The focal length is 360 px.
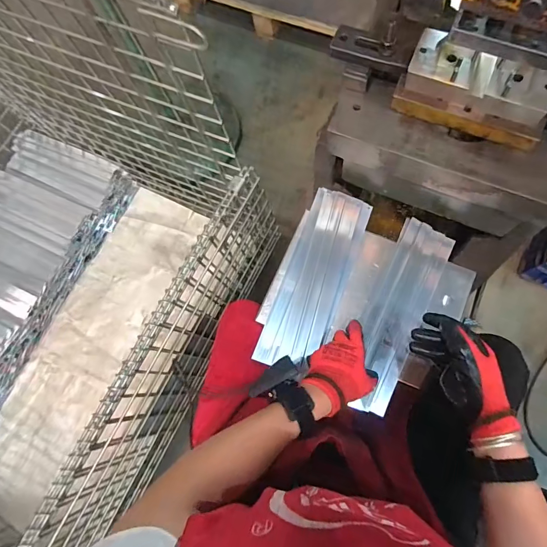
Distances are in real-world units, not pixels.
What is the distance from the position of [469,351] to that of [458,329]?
0.101ft

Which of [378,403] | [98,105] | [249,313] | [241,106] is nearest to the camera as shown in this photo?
[378,403]

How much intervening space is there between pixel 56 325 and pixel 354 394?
37.85 inches

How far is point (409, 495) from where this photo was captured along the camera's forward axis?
45.3 cm

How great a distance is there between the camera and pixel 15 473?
39.80 inches

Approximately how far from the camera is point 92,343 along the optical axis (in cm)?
108.4

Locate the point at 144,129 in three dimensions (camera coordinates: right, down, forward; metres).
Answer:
(-0.265, -0.303, 0.811)

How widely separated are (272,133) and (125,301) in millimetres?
743

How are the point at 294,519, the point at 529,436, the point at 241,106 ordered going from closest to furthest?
the point at 294,519
the point at 529,436
the point at 241,106

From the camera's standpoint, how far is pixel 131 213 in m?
1.179

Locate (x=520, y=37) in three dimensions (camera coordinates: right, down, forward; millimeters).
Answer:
(274, -261, 378)

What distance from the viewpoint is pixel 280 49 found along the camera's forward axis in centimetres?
139.3

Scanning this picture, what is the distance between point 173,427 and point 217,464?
2.026 ft

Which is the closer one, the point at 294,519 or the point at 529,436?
the point at 294,519

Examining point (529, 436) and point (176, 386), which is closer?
point (176, 386)

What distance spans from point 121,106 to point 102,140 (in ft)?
0.923

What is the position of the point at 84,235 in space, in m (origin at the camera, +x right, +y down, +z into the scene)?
(-0.527, -0.107, 1.101)

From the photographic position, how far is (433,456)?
0.514 m

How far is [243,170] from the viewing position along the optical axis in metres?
0.776

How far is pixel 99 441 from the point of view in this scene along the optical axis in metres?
0.709

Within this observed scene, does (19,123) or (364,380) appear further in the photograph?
(19,123)

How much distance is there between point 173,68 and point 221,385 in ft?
1.560

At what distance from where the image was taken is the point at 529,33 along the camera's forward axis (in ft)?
1.225
